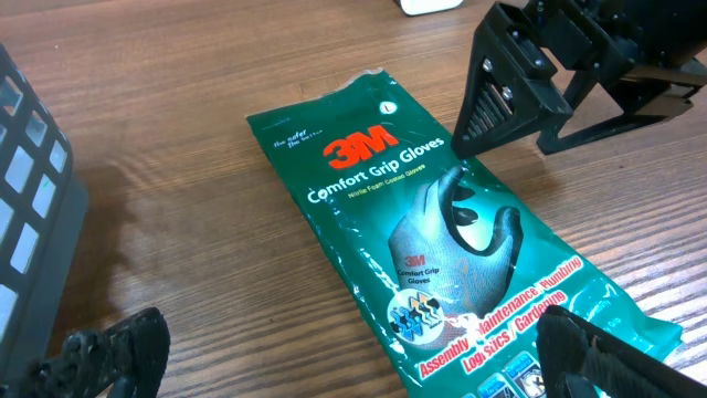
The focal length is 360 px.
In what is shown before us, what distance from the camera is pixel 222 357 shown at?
0.665ft

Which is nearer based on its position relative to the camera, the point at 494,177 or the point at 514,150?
the point at 494,177

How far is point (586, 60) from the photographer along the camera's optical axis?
16.7 centimetres

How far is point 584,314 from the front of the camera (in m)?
0.19

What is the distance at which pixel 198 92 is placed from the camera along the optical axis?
1.170ft

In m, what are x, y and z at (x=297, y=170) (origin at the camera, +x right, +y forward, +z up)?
(-0.043, 0.268, 0.021)

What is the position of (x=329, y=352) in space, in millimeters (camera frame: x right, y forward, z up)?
(-15, 203, -87)

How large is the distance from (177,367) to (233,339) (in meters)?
0.03

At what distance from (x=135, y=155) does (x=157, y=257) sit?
4.39 inches

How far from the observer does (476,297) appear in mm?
202

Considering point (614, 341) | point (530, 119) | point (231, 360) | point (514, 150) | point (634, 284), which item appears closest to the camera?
point (614, 341)

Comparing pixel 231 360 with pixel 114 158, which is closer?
pixel 231 360

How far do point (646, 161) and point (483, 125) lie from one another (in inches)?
6.91

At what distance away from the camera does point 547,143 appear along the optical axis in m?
0.28

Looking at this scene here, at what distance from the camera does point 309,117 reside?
30.6 centimetres

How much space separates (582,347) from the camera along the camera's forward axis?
7.5 cm

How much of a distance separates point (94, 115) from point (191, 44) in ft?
0.45

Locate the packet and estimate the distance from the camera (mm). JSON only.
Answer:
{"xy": [443, 254], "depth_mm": 221}
